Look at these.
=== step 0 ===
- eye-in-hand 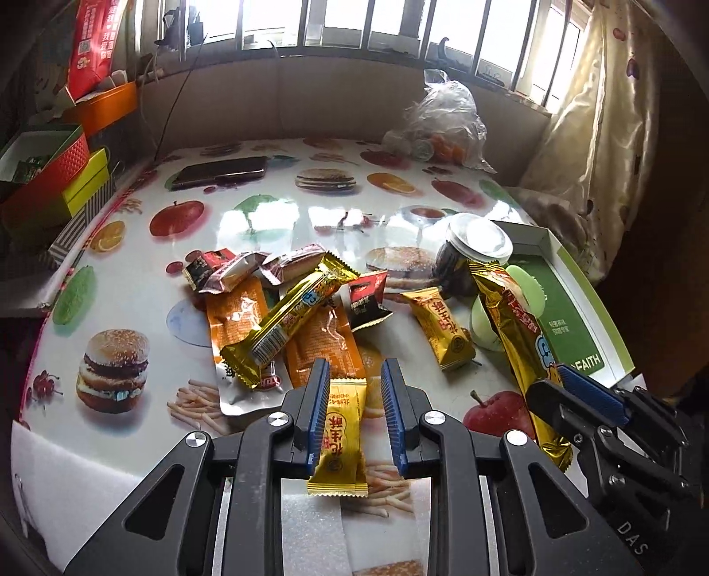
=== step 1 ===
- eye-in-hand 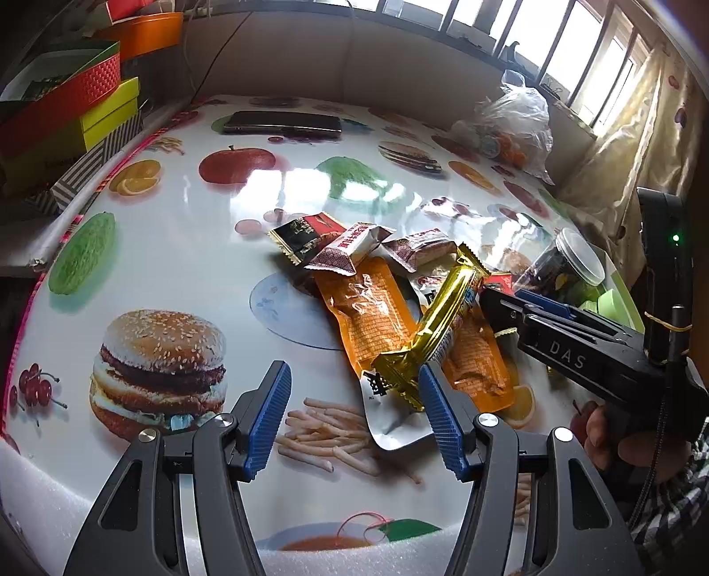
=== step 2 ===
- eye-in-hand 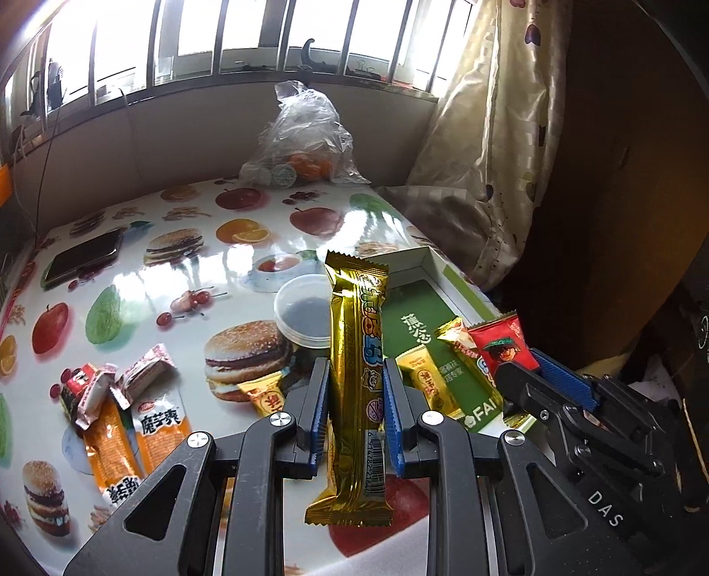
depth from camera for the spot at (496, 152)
51.9 cm
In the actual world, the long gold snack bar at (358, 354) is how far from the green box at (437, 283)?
26.2 cm
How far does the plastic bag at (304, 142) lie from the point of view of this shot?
41.3 cm
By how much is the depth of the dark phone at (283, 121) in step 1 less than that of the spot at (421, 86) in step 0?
17.2 cm
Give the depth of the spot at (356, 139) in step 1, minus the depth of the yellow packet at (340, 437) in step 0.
18.0 cm
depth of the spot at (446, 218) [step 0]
35.9 cm
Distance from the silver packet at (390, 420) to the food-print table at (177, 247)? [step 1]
18.3 cm
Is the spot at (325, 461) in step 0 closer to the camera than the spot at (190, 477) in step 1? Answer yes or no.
no
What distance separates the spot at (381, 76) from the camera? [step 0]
46.2 cm
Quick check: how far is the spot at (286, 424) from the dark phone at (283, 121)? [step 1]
36.2 cm
